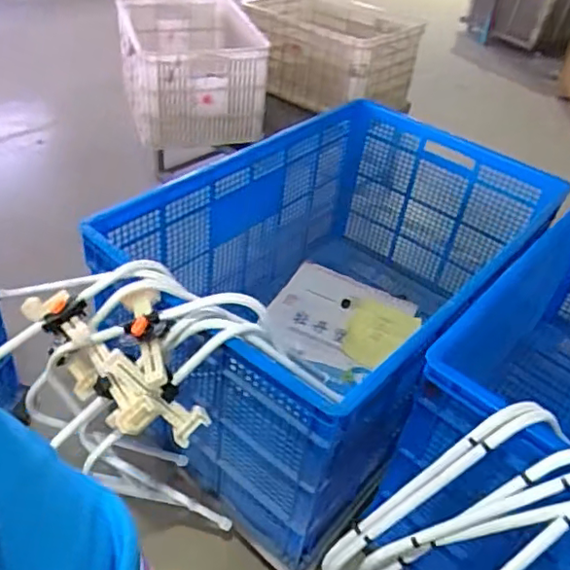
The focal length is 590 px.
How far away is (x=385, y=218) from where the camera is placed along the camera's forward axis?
2.08m

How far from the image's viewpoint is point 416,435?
110.9 cm

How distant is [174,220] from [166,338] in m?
0.50

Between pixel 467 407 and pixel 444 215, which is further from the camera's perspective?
pixel 444 215

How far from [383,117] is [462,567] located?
1.22 m

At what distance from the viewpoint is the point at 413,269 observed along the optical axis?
203.7cm

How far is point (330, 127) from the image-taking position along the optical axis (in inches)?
72.19

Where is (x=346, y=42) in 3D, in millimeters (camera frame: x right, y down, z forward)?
(224, -884, 2107)

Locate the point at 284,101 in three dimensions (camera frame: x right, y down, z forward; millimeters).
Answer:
(-3, -759, 2393)

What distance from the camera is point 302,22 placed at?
2.23 m

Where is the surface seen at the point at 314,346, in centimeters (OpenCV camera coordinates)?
(9.0, 19.0, 183.5)

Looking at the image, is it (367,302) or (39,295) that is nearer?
(39,295)

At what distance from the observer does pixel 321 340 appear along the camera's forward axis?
1853 millimetres

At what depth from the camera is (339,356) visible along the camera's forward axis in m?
1.81

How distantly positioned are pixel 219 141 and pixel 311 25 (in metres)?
0.58

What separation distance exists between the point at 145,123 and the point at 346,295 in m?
0.92

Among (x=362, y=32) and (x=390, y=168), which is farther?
(x=362, y=32)

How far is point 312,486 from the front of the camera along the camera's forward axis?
1.08 metres

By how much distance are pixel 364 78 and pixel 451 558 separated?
5.284 feet

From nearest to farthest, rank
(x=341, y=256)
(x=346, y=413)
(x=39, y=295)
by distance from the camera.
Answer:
(x=346, y=413) < (x=39, y=295) < (x=341, y=256)

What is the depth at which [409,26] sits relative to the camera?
213.6 centimetres

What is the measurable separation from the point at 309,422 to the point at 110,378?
33.4 centimetres

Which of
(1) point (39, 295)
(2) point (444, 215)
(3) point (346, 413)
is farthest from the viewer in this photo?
(2) point (444, 215)
